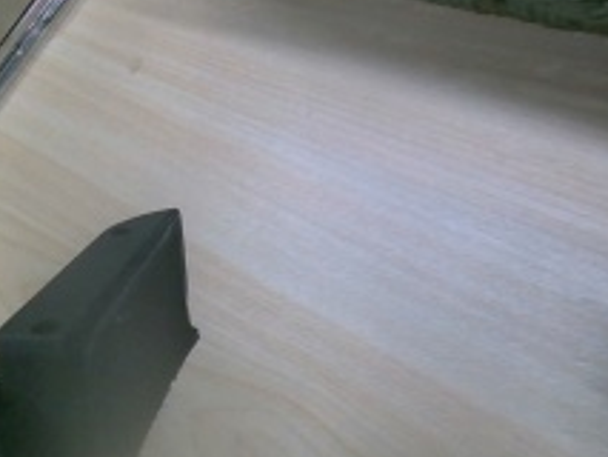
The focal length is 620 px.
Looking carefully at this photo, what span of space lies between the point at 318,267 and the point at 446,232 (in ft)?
0.109

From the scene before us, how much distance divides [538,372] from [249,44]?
13.2 cm

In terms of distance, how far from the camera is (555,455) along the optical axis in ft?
0.380

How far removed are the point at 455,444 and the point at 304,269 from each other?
0.055 m

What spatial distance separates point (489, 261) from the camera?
13.6 centimetres

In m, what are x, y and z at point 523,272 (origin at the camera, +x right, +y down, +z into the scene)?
(0.048, 0.010, 0.131)

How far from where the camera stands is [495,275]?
5.26 inches

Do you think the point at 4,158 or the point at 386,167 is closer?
the point at 386,167

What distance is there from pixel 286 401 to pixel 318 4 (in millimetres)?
118

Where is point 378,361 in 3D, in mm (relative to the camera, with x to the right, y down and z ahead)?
(17, 30, 139)

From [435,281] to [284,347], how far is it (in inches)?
1.58

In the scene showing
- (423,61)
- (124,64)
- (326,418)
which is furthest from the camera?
(124,64)

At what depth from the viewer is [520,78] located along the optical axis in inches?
5.82

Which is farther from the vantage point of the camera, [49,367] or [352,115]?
[352,115]

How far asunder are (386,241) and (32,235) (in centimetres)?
12.4

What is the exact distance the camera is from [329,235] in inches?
6.19

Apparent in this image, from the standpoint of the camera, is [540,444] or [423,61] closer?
[540,444]

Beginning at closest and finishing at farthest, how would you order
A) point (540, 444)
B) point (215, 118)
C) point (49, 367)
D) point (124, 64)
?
point (49, 367), point (540, 444), point (215, 118), point (124, 64)

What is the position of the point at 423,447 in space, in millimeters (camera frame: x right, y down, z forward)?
(25, 45, 128)

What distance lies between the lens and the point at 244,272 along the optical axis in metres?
0.165

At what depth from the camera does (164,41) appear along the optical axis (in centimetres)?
21.8

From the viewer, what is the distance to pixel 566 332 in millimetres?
123

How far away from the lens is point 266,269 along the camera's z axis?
0.532 feet
